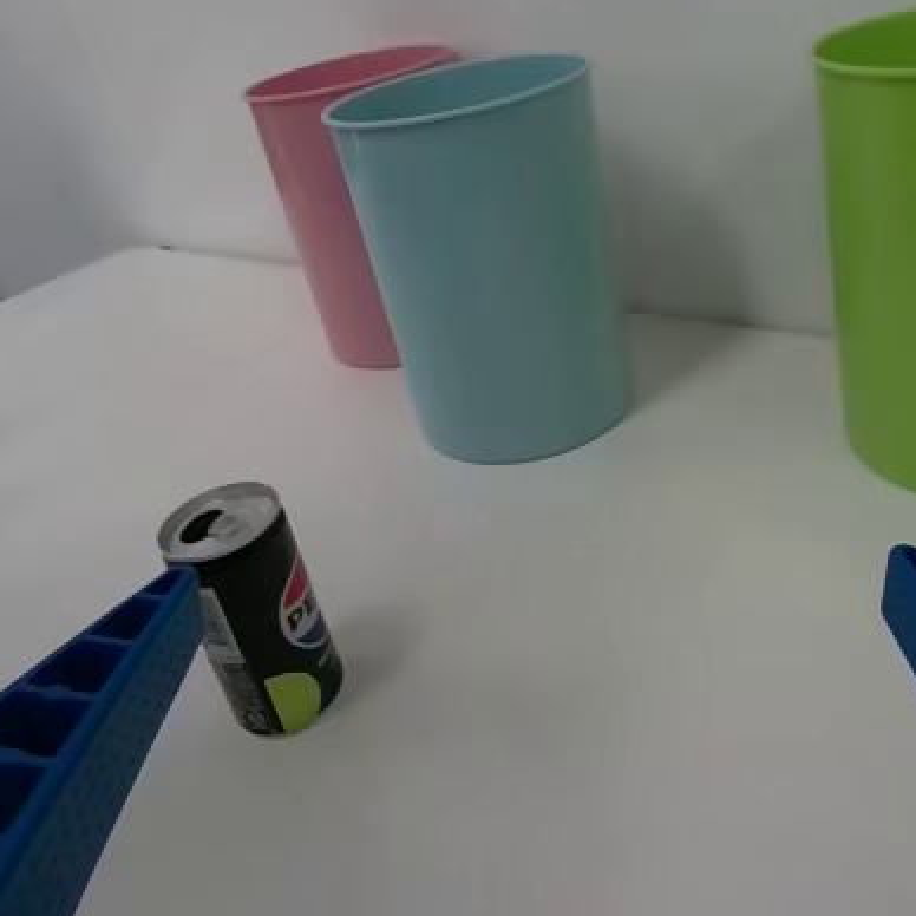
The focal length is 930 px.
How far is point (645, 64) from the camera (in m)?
0.654
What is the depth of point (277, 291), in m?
0.950
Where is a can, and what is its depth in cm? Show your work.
Position in the image: (251, 607)
Edges: (206, 491), (302, 730)
Size in the image = √((302 − 206)² + (730 − 491)²) = 258 px
Physical size ≈ 11.6 cm
Depth = focal length × physical size / size in the image = 930 × 11.6 / 258 = 41.8 cm
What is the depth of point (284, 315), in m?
0.889
